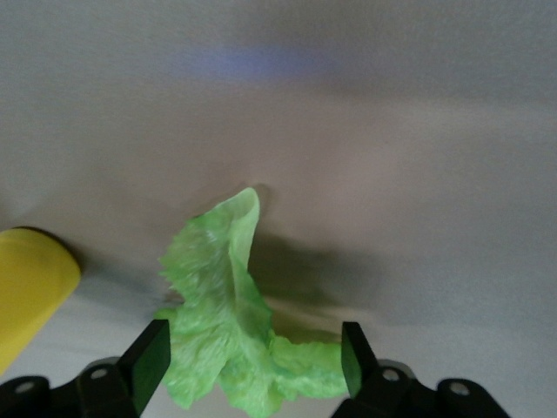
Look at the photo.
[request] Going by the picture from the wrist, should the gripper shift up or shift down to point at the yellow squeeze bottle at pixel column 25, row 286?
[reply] Up.
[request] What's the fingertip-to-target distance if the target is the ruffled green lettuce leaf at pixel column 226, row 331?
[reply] Around 0.021 m.
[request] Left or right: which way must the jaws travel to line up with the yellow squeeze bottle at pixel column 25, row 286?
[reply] Left.
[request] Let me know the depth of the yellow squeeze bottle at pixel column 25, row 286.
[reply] Around 0.158 m.
